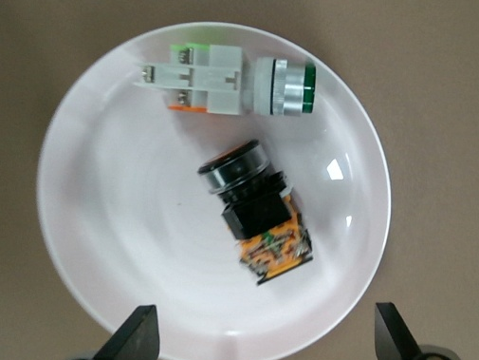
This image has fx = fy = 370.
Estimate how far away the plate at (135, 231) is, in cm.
19.2
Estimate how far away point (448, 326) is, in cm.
21.8
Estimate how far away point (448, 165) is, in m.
0.203
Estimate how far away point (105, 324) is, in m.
0.203
